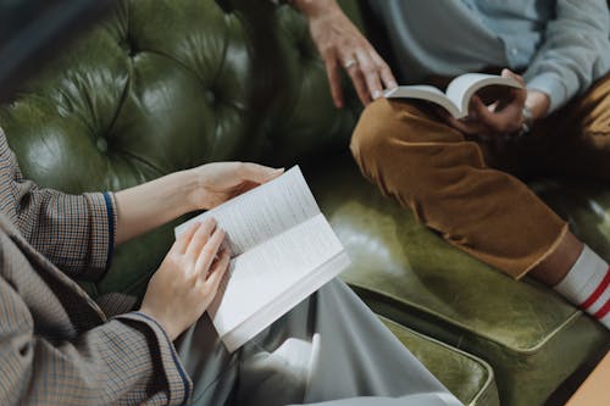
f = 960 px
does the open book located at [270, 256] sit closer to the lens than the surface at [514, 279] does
yes
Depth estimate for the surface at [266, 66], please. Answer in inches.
roughly 69.3 inches
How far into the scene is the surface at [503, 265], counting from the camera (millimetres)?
roughly 1547 millimetres
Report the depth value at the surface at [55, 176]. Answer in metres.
roughly 1.442 metres
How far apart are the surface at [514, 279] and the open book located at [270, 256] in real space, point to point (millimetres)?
roughly 460 millimetres
